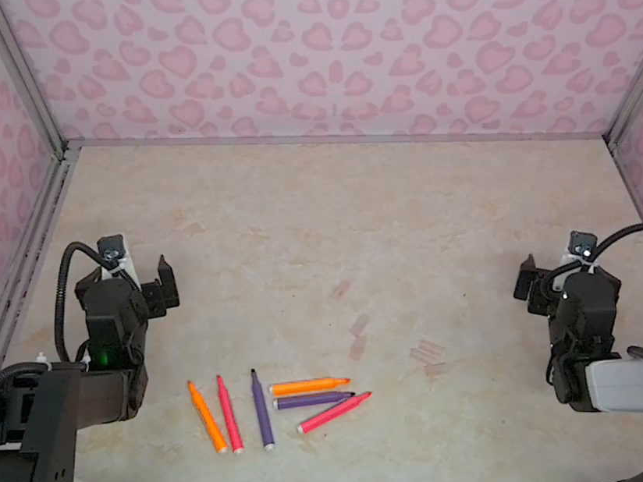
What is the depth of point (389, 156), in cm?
120.6
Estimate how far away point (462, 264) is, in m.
1.04
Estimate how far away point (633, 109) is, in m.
1.20
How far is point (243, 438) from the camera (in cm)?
84.7
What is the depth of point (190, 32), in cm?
106.7
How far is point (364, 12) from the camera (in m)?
1.04
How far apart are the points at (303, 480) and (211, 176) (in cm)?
59.6
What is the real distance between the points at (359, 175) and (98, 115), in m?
0.56
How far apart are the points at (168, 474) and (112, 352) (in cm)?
23.0
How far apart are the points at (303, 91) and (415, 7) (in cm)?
27.4
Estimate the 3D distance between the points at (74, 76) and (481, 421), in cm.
94.8
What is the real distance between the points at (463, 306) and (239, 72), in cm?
60.0
